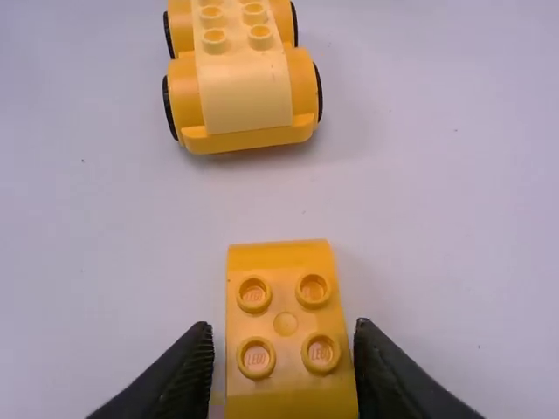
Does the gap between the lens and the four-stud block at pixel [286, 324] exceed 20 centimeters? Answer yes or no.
no

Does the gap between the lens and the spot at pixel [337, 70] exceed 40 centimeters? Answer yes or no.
no

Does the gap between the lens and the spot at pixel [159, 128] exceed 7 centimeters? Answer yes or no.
yes

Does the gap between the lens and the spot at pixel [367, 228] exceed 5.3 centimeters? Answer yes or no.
yes

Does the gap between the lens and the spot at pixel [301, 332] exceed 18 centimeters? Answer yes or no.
no

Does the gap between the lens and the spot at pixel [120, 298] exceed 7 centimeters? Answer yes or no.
yes

